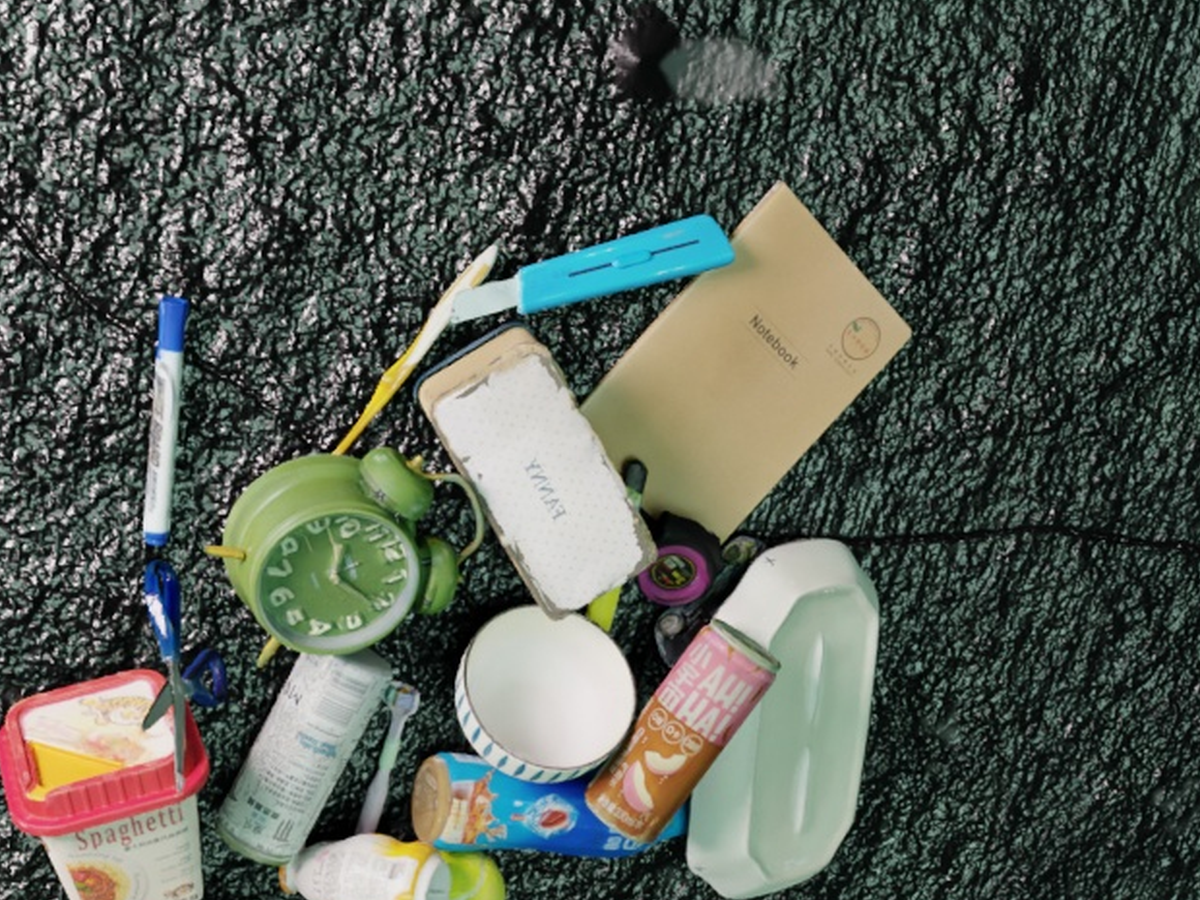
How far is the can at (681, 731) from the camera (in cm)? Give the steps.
Opposite edges: (748, 638), (611, 829)
Physical size ≈ 15.2 cm
Size in the image = √((748 − 611)² + (829 − 638)²) = 235 px
Focal length ≈ 1780 px
Depth = focal length × physical size ÷ size in the image = 1780 × 15.2 ÷ 235 = 115.1 cm
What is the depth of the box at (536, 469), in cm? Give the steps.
Opposite edges: (468, 351), (608, 590)
Physical size ≈ 17.1 cm
Size in the image = √((608 − 468)² + (590 − 351)²) = 277 px
Depth = focal length × physical size ÷ size in the image = 1780 × 17.1 ÷ 277 = 109.9 cm
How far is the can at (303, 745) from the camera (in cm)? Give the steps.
Opposite edges: (364, 650), (251, 859)
Physical size ≈ 15.1 cm
Size in the image = √((364 − 251)² + (859 − 650)²) = 238 px
Depth = focal length × physical size ÷ size in the image = 1780 × 15.1 ÷ 238 = 112.9 cm
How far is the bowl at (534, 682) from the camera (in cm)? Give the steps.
Opposite edges: (453, 693), (636, 693)
Physical size ≈ 11.9 cm
Size in the image = 636 − 453 = 183 px
Depth = focal length × physical size ÷ size in the image = 1780 × 11.9 ÷ 183 = 115.7 cm
